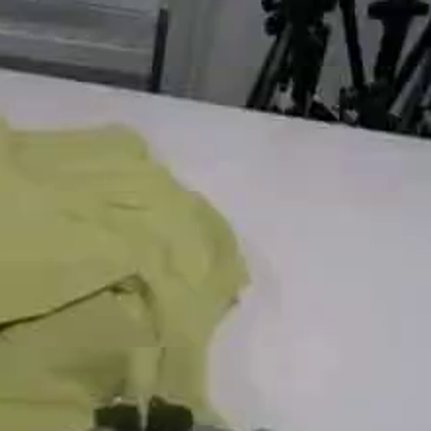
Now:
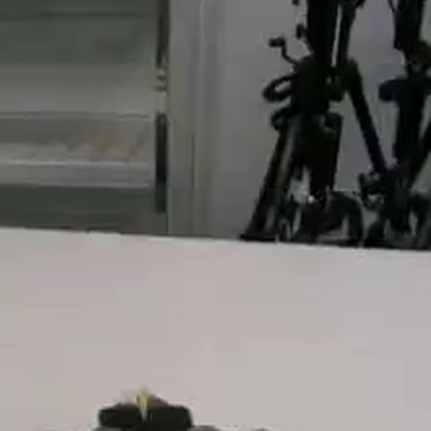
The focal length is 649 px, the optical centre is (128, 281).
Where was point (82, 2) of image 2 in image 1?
out of view
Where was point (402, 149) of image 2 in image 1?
[382, 69]
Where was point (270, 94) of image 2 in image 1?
[268, 4]
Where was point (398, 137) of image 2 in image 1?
[380, 57]
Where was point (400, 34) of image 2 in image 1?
out of view
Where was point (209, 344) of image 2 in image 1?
[186, 167]
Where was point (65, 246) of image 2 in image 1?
[70, 93]
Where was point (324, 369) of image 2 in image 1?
[275, 192]
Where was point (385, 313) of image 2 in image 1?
[331, 165]
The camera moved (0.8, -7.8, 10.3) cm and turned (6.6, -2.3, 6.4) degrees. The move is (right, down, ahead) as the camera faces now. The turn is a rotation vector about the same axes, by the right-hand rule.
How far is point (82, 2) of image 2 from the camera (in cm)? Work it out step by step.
Match in image 1: out of view, so can't triangulate
Estimated depth ≈ 130.8 cm
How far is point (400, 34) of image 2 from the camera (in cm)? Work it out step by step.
Match in image 1: out of view, so can't triangulate
Estimated depth ≈ 102.2 cm
